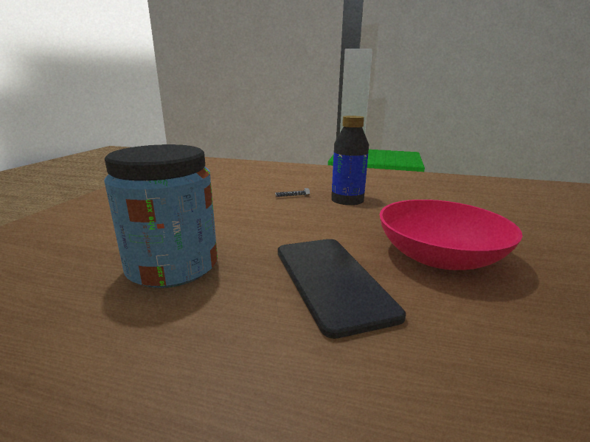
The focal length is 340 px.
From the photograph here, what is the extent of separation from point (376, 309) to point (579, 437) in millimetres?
131

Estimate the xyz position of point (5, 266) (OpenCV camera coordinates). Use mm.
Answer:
(-288, 45, 339)

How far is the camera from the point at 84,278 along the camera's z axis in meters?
0.320

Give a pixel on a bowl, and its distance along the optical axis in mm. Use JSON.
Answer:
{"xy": [449, 232], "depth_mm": 401}

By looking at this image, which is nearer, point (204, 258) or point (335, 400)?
point (335, 400)

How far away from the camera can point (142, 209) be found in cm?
27.1

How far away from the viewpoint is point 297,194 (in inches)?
21.39

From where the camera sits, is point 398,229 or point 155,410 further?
point 398,229

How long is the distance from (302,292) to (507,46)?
2.456 m

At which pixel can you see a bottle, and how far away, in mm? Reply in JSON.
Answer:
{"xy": [349, 163], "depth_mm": 489}

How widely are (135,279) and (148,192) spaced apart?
0.086 m

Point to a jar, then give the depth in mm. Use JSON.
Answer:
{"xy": [161, 213], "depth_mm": 275}

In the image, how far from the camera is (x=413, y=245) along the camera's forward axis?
0.315 meters

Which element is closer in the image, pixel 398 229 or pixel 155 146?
pixel 155 146

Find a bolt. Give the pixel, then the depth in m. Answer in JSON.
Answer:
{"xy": [293, 194], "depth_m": 0.540}

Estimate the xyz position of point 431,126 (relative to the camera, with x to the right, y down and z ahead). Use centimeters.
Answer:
(99.5, -69.0, 248.2)

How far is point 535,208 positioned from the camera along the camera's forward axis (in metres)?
0.509

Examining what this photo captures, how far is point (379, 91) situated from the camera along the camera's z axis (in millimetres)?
2662

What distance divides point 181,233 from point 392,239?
200mm

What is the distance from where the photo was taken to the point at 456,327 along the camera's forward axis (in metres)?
0.261

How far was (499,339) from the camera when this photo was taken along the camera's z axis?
24.9 centimetres
